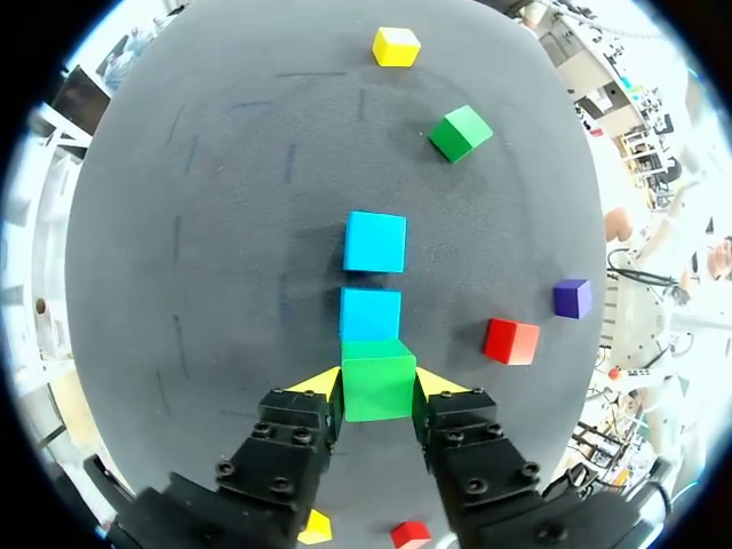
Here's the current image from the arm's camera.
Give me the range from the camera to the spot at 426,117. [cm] about 16.0 cm
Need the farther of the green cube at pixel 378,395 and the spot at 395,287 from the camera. the spot at 395,287
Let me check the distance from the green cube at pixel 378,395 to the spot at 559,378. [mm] about 238 mm
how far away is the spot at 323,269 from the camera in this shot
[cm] about 14.6 cm
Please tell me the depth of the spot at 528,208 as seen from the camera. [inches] about 7.1 in
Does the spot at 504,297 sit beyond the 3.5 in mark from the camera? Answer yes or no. yes
